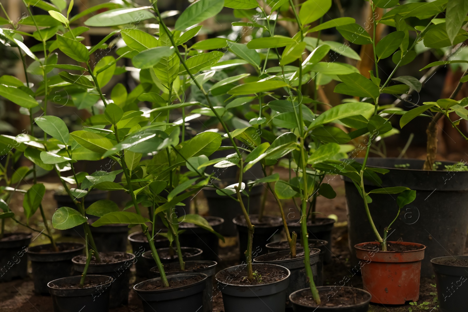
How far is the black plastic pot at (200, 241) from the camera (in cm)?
224.4
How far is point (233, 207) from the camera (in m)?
2.614
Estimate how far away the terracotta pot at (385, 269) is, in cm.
186.6
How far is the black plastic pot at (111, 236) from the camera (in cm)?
233.0
